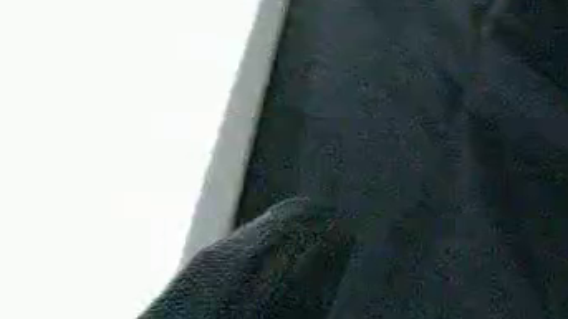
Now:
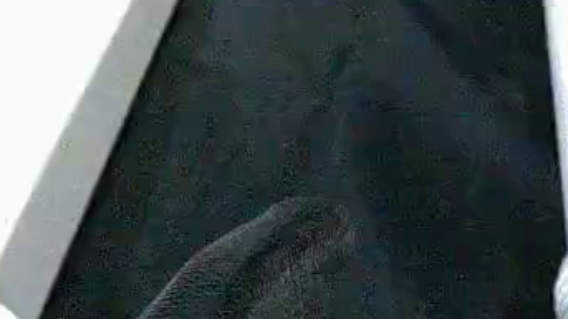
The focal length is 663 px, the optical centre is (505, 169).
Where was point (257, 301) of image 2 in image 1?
on the gripper
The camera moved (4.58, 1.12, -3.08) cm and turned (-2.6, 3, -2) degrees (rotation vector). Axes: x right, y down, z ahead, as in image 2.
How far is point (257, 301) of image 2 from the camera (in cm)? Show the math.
In image 1: it moves with the camera, so can't triangulate
Depth by eye ≈ 7.0 cm
